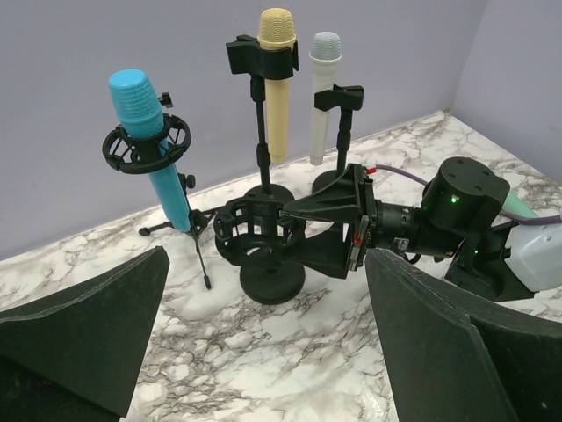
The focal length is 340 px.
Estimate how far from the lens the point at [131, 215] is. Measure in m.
The distance from the camera to the point at [131, 215] is 0.698 meters.
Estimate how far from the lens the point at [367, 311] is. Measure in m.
The distance from the camera to the point at [367, 311] is 0.535 meters.
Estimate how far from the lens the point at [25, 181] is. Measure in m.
The distance from the camera to the point at [25, 181] is 0.568 meters.
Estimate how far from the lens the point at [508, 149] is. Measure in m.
The distance from the camera to the point at [508, 149] is 0.831 meters.
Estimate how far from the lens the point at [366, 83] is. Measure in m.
The distance from the camera to the point at [366, 83] is 0.754 meters.
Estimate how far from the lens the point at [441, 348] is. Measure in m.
The distance from the camera to the point at [441, 348] is 0.082 meters.
